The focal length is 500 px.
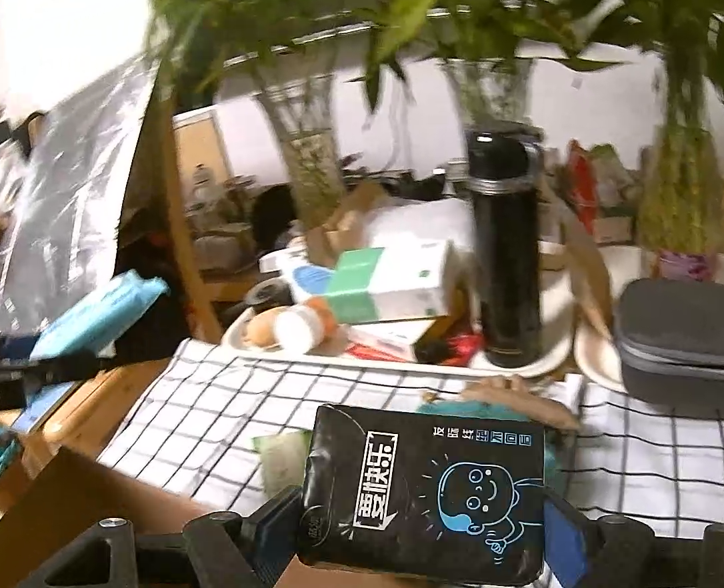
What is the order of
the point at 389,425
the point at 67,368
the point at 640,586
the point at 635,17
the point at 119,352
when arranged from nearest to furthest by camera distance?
the point at 640,586 < the point at 389,425 < the point at 67,368 < the point at 635,17 < the point at 119,352

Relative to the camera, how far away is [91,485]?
0.277 m

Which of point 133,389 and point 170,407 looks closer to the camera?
point 170,407

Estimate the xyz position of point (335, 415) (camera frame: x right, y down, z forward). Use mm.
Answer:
(-7, 31, 127)

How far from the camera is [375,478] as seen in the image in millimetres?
116

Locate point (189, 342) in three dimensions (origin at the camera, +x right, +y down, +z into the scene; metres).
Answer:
(-0.247, 0.062, 0.683)

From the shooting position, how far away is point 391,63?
0.616m

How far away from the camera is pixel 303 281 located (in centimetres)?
67.8

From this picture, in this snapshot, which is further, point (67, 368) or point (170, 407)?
point (170, 407)

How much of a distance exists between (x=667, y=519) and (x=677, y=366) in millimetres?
126

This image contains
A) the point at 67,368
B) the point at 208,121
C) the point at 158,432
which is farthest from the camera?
the point at 208,121

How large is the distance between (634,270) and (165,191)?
0.774m

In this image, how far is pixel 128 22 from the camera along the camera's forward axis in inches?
48.54

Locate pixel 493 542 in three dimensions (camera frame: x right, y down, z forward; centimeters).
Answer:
(3.0, 5.7, 10.3)

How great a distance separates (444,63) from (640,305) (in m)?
0.337

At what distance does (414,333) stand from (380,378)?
0.060 meters

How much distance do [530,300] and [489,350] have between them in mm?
75

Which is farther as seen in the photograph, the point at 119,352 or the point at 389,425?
the point at 119,352

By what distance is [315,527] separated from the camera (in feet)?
0.363

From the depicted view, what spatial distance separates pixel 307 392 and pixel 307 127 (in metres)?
0.349

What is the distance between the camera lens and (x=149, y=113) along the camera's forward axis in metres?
0.761

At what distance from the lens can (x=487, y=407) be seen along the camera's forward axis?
337mm

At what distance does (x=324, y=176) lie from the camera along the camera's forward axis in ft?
2.257
